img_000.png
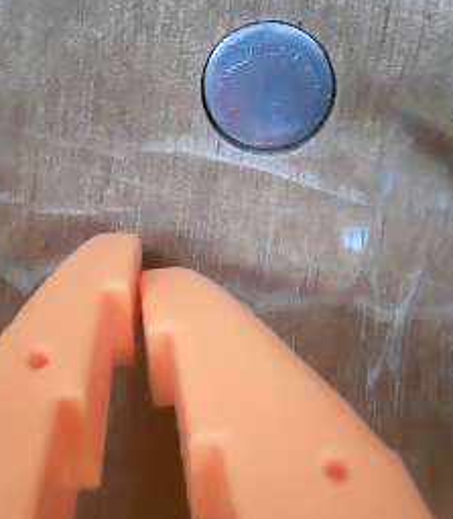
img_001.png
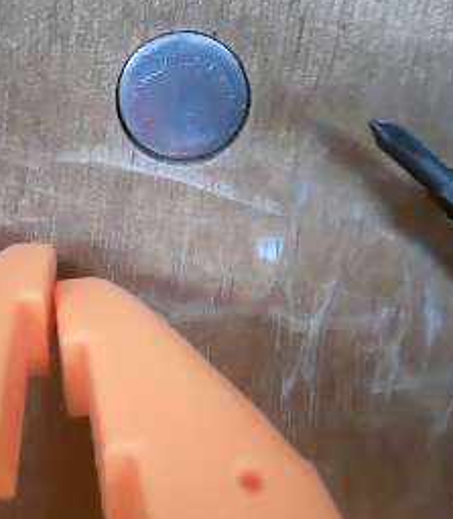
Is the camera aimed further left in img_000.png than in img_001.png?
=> yes
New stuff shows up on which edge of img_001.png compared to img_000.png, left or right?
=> right
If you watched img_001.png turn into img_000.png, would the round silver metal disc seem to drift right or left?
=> right
